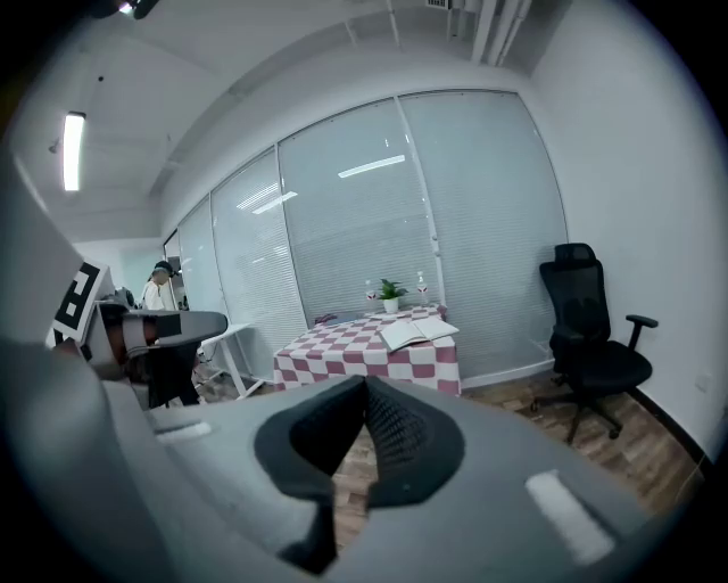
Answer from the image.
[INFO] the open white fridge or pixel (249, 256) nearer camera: open white fridge not found
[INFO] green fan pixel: not in this picture
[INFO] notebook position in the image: (415, 331)
